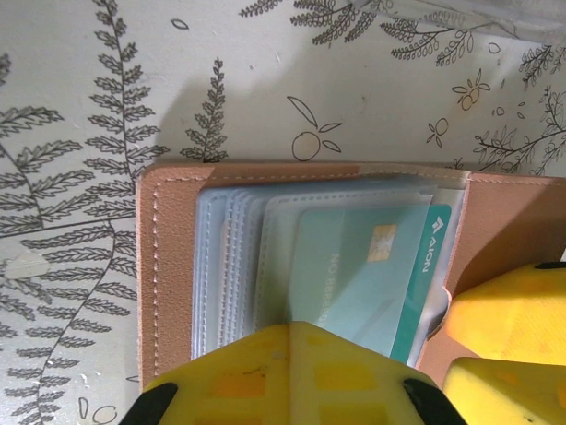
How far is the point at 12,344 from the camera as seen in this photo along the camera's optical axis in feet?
0.250

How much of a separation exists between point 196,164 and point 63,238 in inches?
1.24

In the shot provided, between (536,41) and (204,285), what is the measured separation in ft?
0.454

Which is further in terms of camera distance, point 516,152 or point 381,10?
point 516,152

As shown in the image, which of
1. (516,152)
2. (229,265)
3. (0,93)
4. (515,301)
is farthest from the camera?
(516,152)

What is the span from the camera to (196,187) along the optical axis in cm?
8.0

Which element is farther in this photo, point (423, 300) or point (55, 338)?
point (423, 300)

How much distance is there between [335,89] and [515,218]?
0.091 meters

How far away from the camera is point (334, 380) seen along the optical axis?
6.8 cm

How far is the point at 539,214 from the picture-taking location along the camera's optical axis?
5.47 inches

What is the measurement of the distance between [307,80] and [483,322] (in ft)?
0.333

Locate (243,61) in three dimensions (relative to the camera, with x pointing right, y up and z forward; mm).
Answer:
(-9, 33, 79)

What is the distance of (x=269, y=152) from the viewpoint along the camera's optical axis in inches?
3.54

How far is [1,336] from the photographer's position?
0.075 metres

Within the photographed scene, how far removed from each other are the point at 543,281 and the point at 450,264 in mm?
32

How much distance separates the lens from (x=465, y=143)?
0.413 feet

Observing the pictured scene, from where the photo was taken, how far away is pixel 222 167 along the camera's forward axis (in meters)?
0.082

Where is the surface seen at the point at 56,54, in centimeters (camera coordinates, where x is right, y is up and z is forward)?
(-4.0, 2.8, 6.3)

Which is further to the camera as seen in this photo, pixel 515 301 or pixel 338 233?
pixel 515 301

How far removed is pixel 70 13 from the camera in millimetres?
62

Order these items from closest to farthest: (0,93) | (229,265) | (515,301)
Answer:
1. (0,93)
2. (229,265)
3. (515,301)

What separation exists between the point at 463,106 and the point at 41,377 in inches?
5.58

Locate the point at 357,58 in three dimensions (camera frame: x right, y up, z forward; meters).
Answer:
(0.019, 0.040, 0.092)
